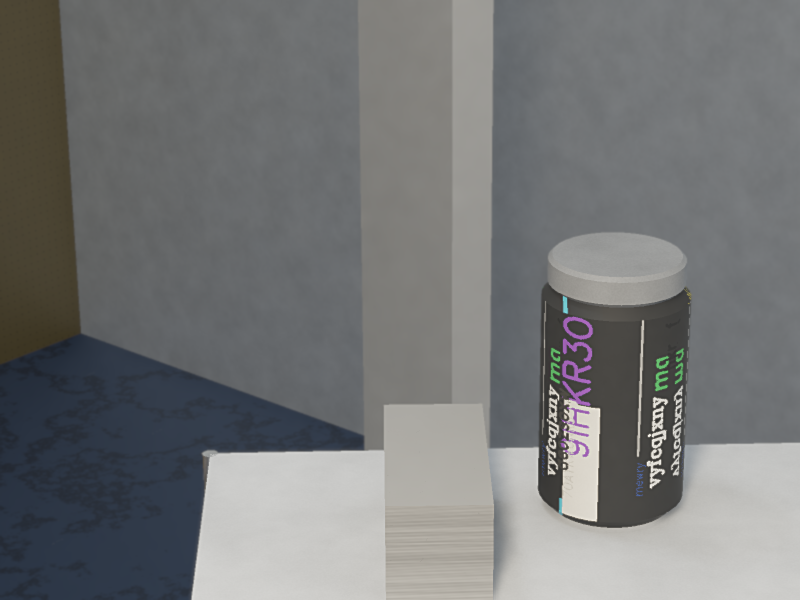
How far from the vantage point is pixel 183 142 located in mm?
4581

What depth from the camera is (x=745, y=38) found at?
3.583m

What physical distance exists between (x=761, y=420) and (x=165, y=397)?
1.439 m

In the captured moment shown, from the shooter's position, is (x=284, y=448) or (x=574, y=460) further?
(x=284, y=448)

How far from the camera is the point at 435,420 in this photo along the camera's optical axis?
103.0 cm

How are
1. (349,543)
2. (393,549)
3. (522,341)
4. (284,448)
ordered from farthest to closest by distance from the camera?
(284,448)
(522,341)
(349,543)
(393,549)

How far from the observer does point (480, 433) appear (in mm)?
1016

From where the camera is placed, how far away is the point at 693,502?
1058mm

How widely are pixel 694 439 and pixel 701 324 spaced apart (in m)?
0.226

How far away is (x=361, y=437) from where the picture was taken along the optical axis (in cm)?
446.0

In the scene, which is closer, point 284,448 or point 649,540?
point 649,540

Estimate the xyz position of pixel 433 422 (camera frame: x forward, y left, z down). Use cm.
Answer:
(102.8, -1.6, 5.9)

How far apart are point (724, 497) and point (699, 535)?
0.044m

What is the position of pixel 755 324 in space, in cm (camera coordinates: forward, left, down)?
(373.5, -61.8, 4.3)

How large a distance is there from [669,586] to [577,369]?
109 millimetres

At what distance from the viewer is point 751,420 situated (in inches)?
149.59

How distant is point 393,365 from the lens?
2.455m
